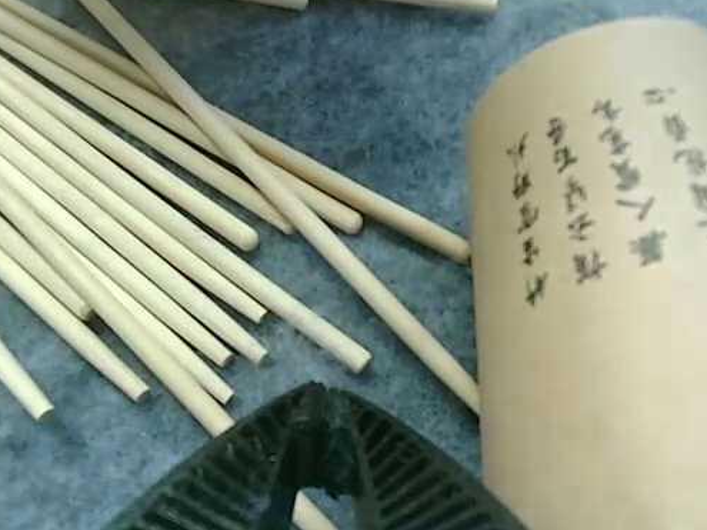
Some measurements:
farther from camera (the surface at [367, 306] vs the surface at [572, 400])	surface at [367, 306]
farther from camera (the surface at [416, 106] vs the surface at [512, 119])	surface at [416, 106]
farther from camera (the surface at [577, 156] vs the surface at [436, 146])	surface at [436, 146]
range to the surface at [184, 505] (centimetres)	9.1
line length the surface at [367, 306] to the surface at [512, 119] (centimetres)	5.8
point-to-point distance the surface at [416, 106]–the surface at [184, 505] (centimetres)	11.5
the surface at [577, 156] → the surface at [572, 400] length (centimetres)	3.9
